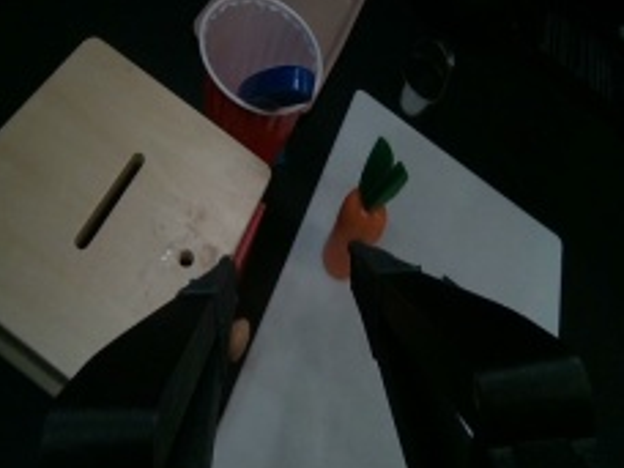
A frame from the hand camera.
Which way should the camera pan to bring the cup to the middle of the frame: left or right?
right
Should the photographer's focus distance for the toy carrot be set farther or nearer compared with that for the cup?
nearer
